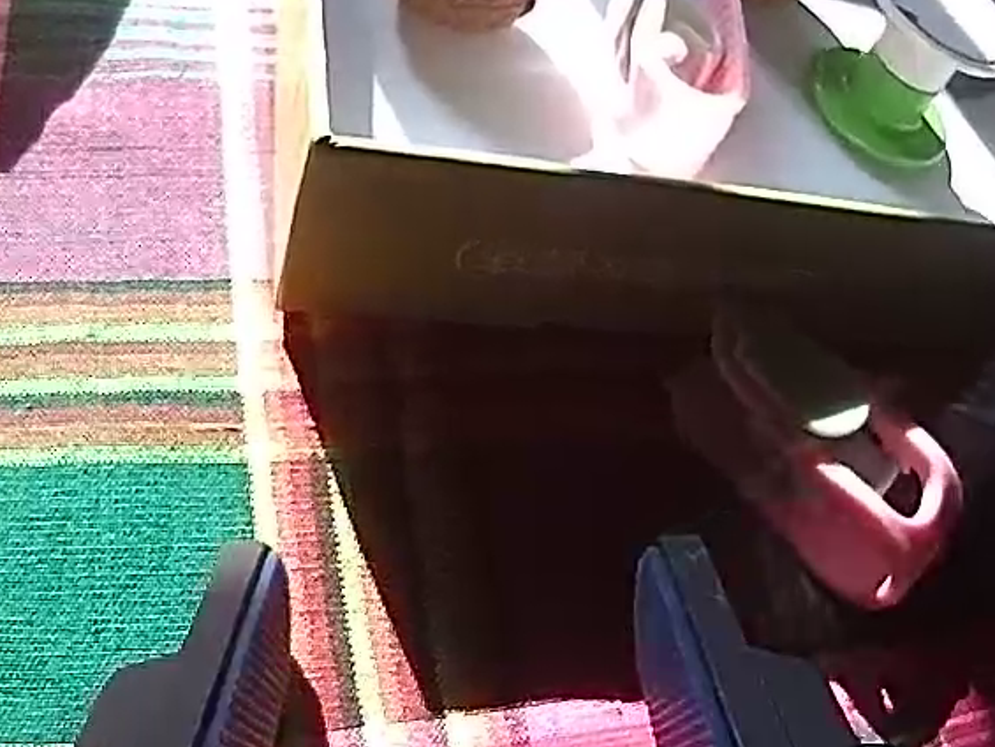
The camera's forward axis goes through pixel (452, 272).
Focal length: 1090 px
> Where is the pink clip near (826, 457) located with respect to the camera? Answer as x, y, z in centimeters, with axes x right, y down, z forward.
(5.0, 2.2, 14.1)
